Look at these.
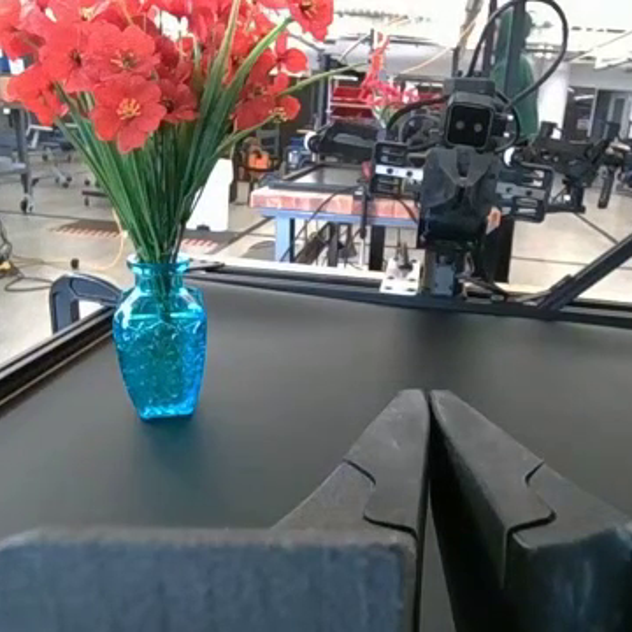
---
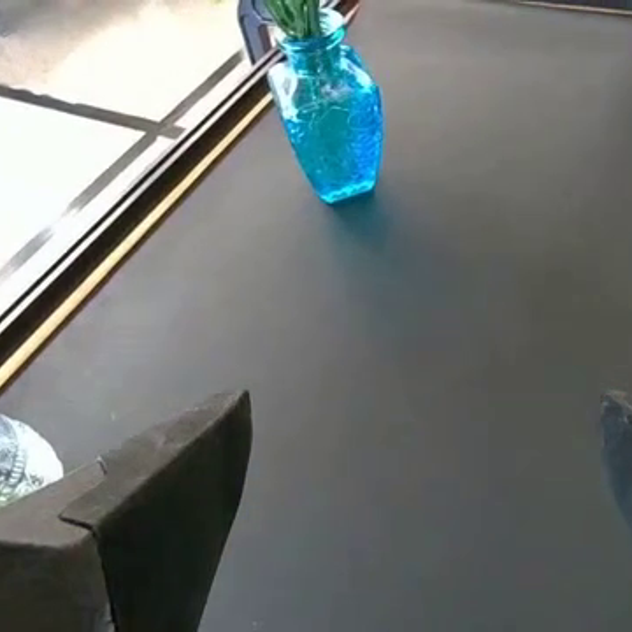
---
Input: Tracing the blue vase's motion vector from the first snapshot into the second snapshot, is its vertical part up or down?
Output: up
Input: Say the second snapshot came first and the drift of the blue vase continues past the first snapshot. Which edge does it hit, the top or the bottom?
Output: the bottom
